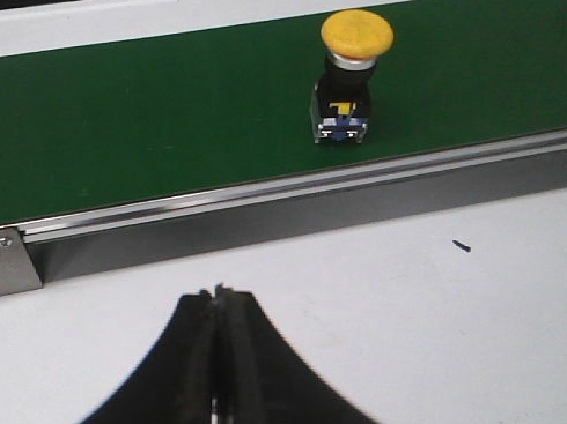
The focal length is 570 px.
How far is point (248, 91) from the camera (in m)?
0.387
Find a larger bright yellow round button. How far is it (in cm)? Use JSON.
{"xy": [354, 32], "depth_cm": 31.7}
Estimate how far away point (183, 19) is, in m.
0.548
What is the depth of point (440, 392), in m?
0.333
